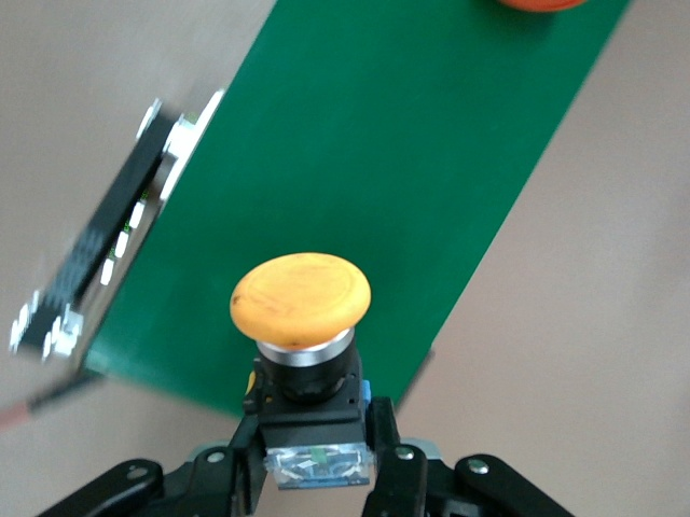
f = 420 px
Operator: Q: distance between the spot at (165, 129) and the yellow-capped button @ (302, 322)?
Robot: 14.4 centimeters
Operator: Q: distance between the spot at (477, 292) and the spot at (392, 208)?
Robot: 14.2 centimeters
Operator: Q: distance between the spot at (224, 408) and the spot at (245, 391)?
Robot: 1.4 centimeters
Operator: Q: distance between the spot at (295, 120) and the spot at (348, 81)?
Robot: 2.9 centimeters
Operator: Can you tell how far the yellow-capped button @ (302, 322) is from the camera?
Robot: 10.7 centimeters
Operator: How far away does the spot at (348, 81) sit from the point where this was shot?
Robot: 18.5 centimeters
